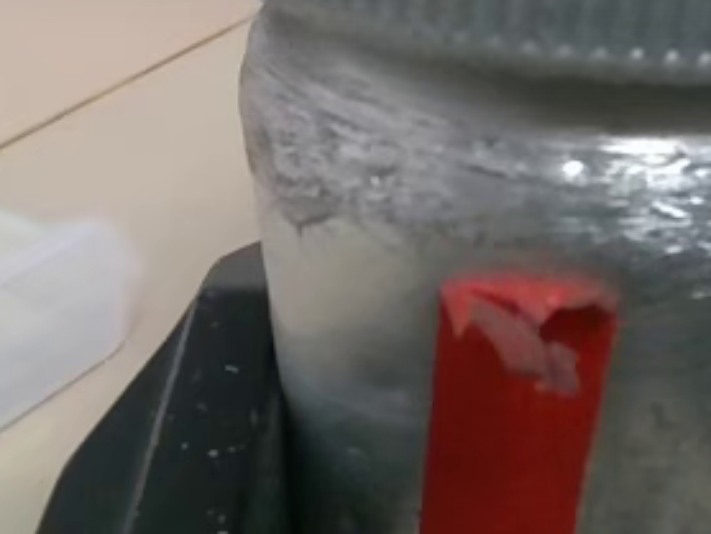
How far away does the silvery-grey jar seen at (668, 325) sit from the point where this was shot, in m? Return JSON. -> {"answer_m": 0.056}
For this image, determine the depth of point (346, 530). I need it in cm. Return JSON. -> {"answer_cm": 6.9}
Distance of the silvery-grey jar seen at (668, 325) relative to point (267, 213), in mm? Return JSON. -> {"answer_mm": 25}
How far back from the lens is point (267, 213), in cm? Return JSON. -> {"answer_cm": 6.4}
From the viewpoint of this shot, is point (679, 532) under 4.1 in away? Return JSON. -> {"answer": true}
